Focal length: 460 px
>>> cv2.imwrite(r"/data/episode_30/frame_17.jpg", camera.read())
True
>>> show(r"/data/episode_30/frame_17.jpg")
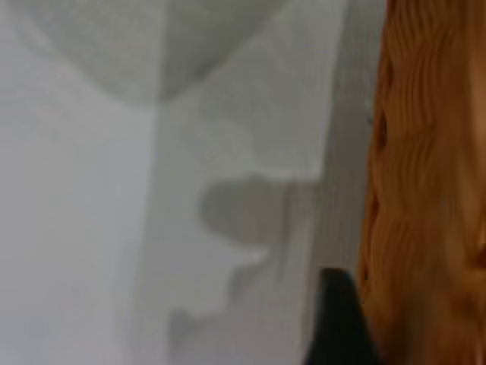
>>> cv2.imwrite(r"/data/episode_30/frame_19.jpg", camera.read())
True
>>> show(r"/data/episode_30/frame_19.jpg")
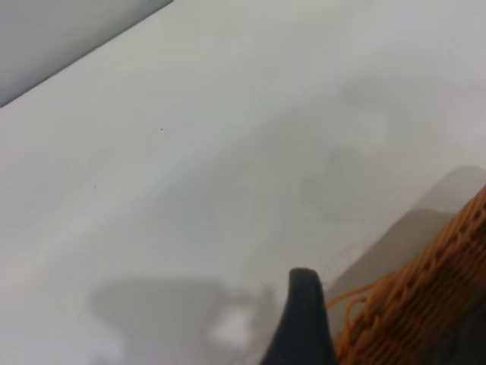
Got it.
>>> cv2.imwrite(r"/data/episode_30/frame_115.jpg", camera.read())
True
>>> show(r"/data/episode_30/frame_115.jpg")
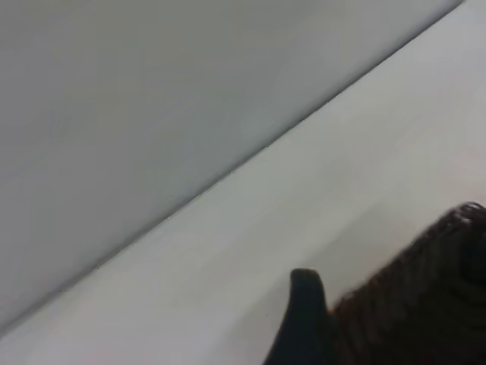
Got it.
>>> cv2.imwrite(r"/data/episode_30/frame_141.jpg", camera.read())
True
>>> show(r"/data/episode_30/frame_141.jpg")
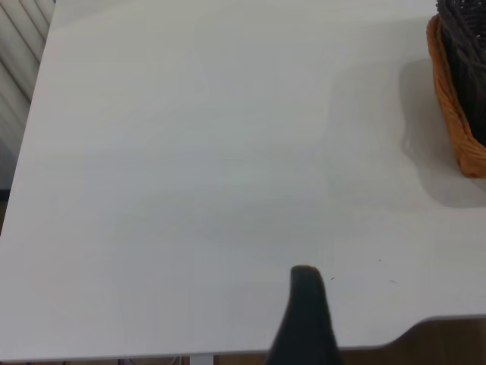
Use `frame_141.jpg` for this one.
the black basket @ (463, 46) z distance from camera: 403 mm
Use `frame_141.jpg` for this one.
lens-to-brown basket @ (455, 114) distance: 422 mm
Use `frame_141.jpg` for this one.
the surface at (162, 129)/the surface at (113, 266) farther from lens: the surface at (162, 129)
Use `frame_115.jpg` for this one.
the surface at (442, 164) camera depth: 580 mm
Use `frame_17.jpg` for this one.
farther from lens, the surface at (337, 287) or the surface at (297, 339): the surface at (297, 339)
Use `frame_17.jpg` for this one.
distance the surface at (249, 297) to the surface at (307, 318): 27 mm
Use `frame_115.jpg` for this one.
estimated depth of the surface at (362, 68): 708 mm
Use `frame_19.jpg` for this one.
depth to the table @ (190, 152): 349 mm
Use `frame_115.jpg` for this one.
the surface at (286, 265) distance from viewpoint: 570 mm
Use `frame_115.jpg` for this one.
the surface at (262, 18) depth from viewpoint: 526 mm
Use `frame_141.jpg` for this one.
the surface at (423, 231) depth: 459 mm
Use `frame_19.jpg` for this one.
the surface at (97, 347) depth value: 313 mm
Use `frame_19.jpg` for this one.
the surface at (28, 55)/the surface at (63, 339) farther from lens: the surface at (28, 55)
